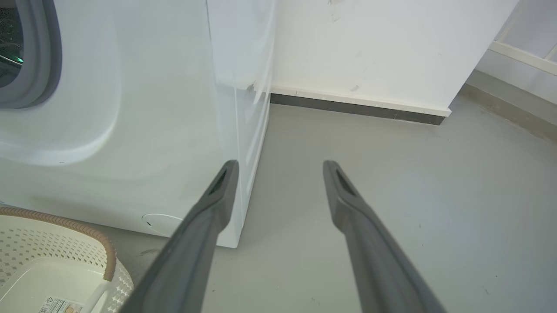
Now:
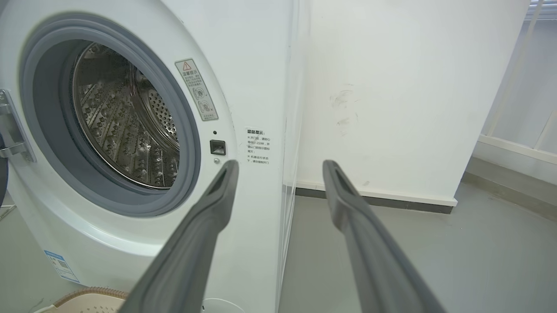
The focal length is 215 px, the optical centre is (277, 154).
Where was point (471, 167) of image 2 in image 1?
[469, 78]
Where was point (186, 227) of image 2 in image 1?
on the gripper
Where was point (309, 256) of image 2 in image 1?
[282, 167]
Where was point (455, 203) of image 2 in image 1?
[448, 113]
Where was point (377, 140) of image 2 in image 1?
[377, 28]
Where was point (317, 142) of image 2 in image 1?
[299, 30]
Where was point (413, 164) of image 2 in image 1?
[413, 64]
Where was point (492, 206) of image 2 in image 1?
[484, 120]
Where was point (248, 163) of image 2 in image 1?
out of view
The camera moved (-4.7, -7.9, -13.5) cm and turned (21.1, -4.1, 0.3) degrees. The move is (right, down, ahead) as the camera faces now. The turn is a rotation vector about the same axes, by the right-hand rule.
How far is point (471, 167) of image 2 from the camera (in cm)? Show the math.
Match in image 1: (469, 78)
Lens distortion: too large to triangulate
Depth ~ 122.2 cm
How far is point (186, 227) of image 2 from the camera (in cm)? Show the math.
Match in image 1: it moves with the camera, so can't triangulate
Depth ~ 7.3 cm
